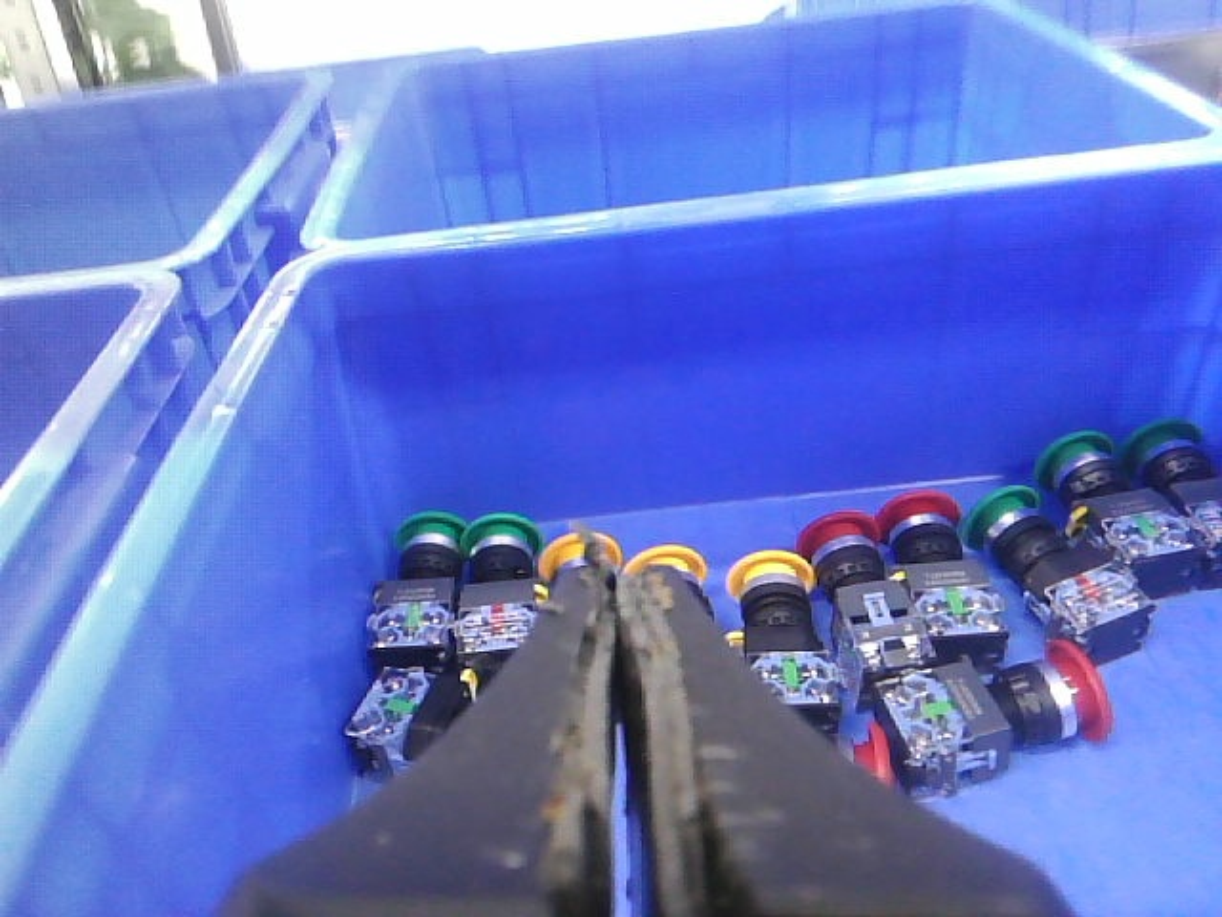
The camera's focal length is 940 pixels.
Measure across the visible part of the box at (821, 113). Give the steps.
Physical size ≈ 42.9 cm
Edge pixels: (343, 153), (1170, 84)
Size in the image = √((1170 − 343)² + (153 − 84)²) = 830 px
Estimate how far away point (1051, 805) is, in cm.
33.7
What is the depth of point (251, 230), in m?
0.47
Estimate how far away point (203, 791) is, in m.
0.25
